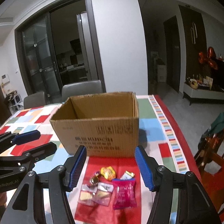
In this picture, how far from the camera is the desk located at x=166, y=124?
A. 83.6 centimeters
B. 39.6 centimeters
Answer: B. 39.6 centimeters
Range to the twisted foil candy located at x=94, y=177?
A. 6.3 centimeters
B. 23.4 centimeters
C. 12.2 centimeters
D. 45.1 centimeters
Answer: B. 23.4 centimeters
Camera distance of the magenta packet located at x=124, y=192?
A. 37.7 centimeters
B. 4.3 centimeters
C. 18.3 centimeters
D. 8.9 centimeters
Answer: C. 18.3 centimeters
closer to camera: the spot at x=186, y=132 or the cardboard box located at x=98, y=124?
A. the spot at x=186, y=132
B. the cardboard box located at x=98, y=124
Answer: B. the cardboard box located at x=98, y=124
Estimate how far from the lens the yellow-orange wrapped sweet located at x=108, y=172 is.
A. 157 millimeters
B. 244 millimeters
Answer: B. 244 millimeters
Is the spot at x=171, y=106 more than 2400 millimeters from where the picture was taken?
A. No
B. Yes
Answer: A. No
